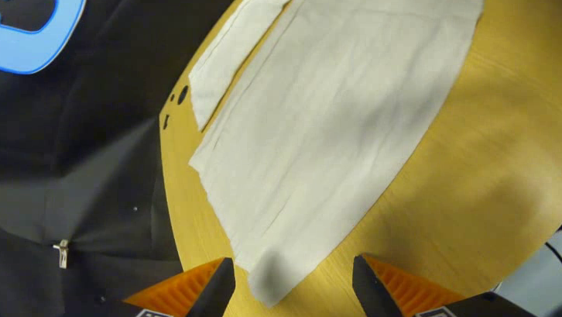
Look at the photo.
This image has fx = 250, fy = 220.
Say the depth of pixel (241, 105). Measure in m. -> About 0.308 meters.
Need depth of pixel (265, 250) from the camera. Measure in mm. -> About 209 millimeters.
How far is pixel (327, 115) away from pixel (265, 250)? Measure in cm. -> About 14.6 centimeters.
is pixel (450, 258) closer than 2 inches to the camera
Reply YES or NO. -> NO.
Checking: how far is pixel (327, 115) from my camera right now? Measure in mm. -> About 205 millimeters.
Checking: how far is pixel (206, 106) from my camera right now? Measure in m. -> About 0.411 meters.
